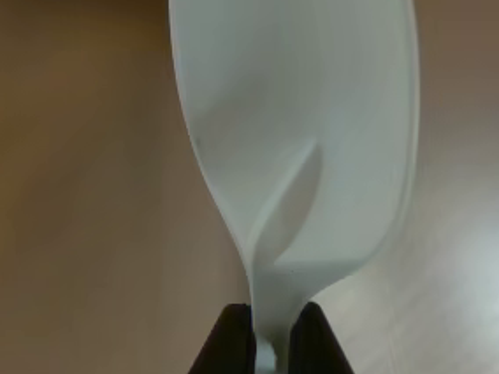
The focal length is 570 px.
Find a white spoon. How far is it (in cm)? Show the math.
Location: (292, 11)
Opposite edges: (194, 147), (416, 122)
Apparent size = √((416 - 194)² + (147 - 122)²) = 223 px
Actual size ≈ 5.6 cm
Distance = focal length · actual size / apparent size = 570 · 5.6 / 223 = 14.3 cm
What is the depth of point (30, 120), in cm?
15.2
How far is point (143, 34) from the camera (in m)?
0.14
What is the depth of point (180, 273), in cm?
16.3
